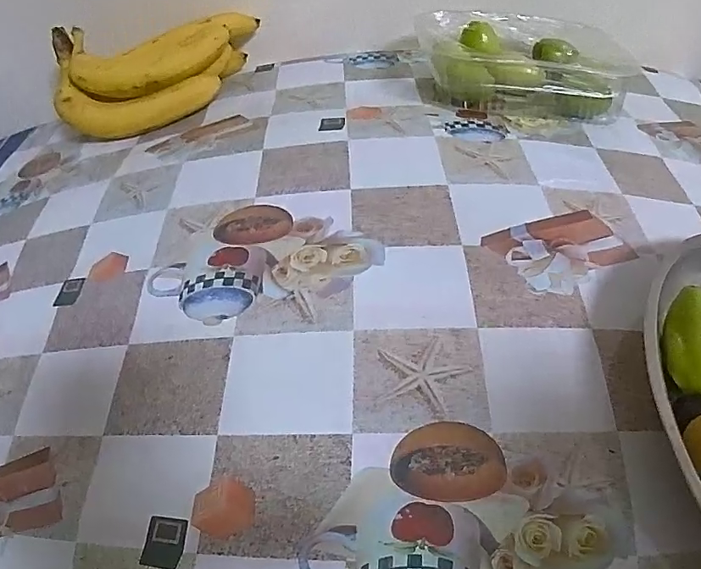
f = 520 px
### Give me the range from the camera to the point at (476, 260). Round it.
30 centimeters

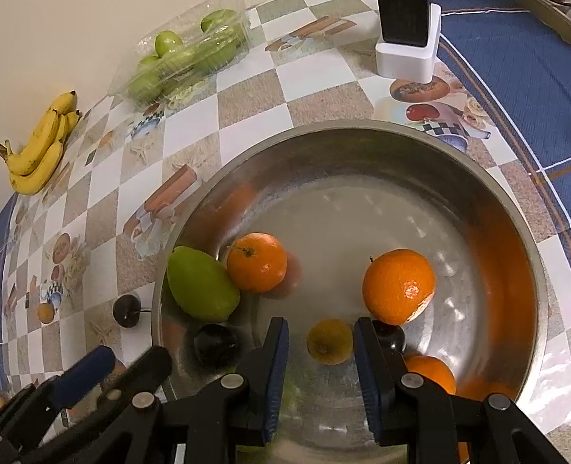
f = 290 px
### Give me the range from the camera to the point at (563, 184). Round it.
14 centimeters

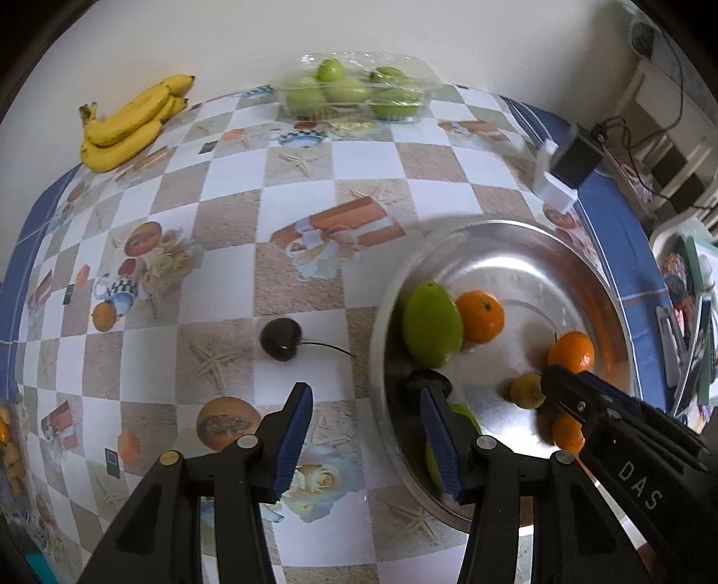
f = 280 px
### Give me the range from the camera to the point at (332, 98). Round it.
22 centimeters

